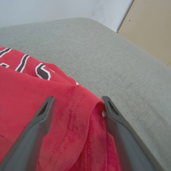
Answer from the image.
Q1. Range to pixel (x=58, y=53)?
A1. Estimated at 24.0 centimeters.

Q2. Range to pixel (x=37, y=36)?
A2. Estimated at 27.0 centimeters.

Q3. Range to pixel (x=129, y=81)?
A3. Estimated at 26.4 centimeters.

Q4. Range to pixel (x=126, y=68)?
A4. Estimated at 29.5 centimeters.

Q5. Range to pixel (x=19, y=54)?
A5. Estimated at 13.4 centimeters.

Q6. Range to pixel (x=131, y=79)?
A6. Estimated at 26.9 centimeters.

